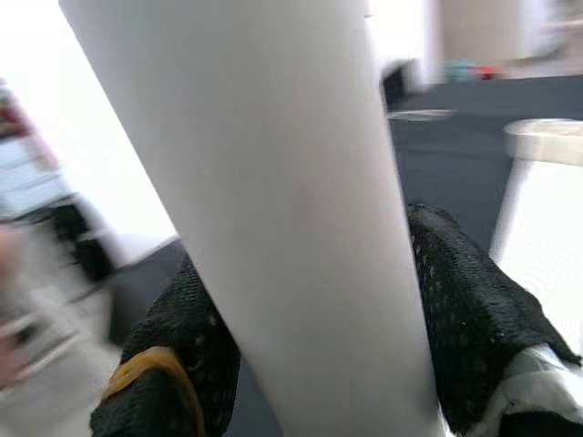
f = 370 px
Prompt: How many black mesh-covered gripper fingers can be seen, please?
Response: Two

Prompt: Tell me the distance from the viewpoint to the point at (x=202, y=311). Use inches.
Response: 2.5

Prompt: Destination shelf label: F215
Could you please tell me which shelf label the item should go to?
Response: F215

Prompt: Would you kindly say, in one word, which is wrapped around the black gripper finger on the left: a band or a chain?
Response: Band

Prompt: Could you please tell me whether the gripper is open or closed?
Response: Closed around a long white object

